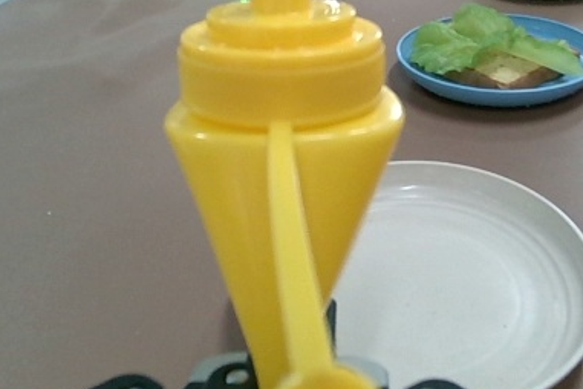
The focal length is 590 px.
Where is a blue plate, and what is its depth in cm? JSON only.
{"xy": [557, 92], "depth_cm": 51.0}
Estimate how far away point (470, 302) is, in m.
0.33
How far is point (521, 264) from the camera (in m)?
0.35
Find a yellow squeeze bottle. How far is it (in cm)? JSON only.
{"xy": [285, 123], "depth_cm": 10.3}
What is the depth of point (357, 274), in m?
0.35
